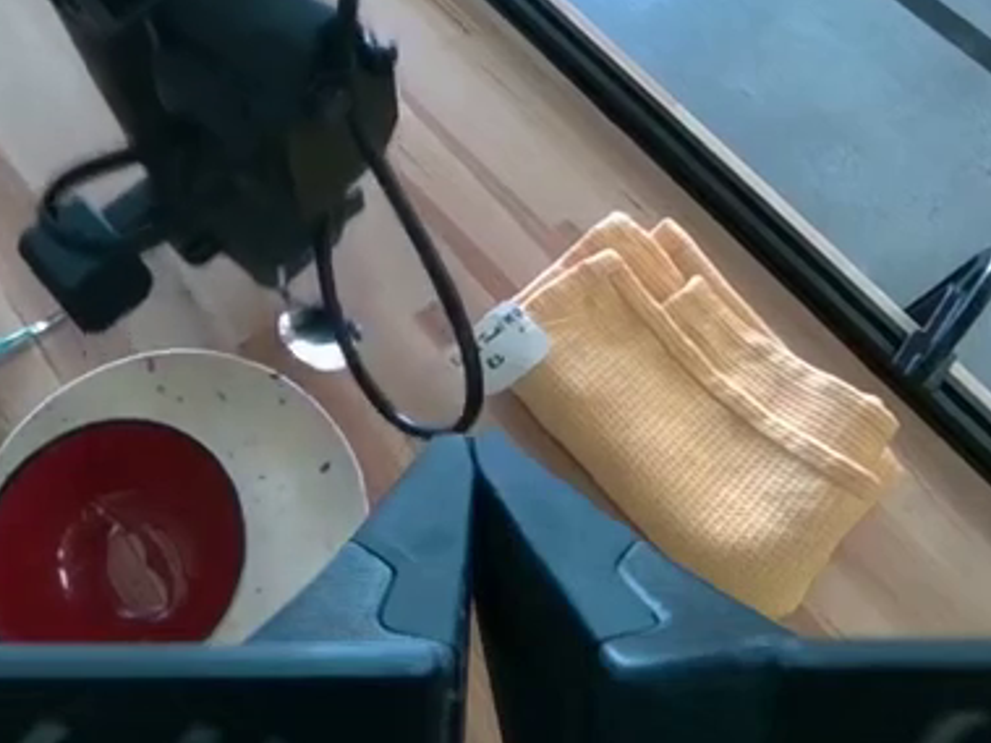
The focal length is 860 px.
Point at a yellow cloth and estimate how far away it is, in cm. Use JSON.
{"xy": [730, 443], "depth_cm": 42.6}
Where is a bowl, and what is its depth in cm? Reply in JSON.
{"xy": [166, 503], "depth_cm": 39.8}
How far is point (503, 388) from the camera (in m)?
0.438
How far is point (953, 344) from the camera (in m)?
0.438
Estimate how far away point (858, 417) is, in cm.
40.8
